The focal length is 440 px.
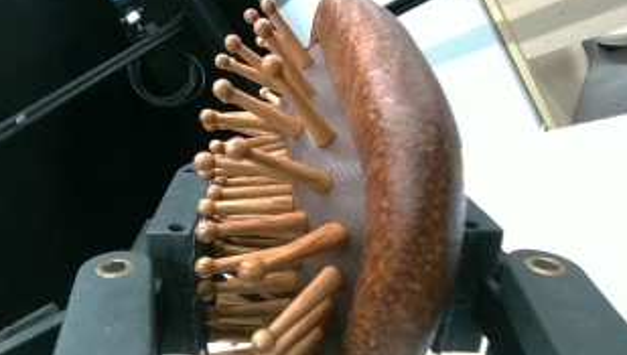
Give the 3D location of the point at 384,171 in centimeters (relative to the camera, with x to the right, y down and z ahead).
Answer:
(1.0, -0.1, 6.5)

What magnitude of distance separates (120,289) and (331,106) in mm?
50

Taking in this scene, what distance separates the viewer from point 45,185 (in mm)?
1188

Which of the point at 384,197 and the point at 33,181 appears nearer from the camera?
the point at 384,197

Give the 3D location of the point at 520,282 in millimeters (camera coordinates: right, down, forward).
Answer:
(33, 17, 76)

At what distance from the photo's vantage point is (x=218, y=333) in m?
0.085

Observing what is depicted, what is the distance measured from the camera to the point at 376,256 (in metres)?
0.065

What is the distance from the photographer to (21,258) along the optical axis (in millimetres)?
1135

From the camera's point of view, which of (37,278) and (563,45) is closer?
(37,278)

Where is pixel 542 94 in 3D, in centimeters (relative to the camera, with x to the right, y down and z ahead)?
(71.4, -26.3, 145.5)

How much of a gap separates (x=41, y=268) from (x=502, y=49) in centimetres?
148.8

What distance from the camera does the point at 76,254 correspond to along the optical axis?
124.1 cm

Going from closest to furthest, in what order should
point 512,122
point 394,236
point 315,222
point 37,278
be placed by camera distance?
1. point 394,236
2. point 315,222
3. point 37,278
4. point 512,122

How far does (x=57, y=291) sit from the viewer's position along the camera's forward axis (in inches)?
47.16

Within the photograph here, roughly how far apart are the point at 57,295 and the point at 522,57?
1543mm

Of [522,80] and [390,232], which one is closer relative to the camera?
[390,232]

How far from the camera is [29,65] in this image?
1170mm

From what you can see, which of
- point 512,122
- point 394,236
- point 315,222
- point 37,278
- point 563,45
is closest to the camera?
point 394,236

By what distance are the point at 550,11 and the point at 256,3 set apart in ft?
2.851

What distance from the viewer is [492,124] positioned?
5.061 ft

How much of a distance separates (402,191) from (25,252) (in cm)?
136.2

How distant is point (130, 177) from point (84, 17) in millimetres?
524

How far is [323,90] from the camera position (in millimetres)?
88
